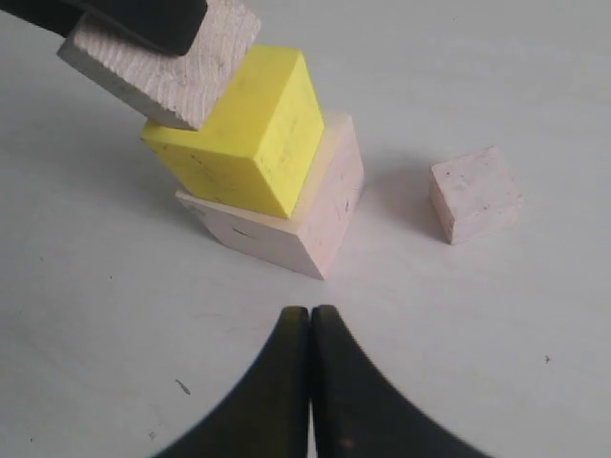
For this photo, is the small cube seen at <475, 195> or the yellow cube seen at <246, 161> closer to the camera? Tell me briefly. The yellow cube is closer to the camera.
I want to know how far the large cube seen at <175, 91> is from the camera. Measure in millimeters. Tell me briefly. Maybe 176 mm.
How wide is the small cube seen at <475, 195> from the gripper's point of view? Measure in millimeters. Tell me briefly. Best guess: 49 mm.
